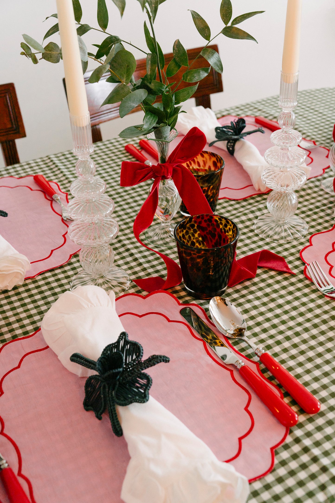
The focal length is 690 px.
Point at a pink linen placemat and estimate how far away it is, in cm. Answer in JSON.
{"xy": [236, 172], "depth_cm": 121.4}
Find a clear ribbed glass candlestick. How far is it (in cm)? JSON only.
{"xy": [93, 217], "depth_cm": 91.4}
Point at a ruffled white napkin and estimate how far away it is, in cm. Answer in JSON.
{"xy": [241, 145], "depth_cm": 122.6}
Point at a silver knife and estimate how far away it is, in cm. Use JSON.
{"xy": [242, 369], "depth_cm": 83.4}
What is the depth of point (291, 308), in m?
0.93
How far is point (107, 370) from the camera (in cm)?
79.2
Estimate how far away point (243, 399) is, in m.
0.81
